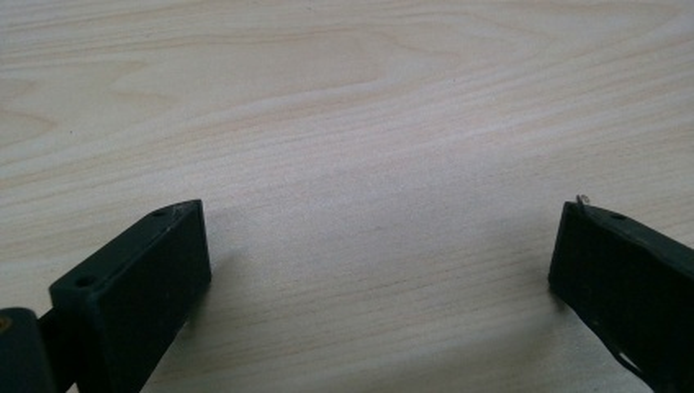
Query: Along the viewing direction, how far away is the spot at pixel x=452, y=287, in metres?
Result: About 0.100 m.
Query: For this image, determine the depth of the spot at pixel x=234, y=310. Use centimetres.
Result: The depth is 9.8 cm.
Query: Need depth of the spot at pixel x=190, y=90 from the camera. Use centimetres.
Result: That's 13.2 cm.
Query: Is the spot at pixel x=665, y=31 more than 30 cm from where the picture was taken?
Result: No.
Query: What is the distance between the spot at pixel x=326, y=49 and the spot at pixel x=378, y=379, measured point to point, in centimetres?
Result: Estimated: 11.7 cm.
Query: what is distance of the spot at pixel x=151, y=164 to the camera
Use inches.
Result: Maybe 4.7 in.
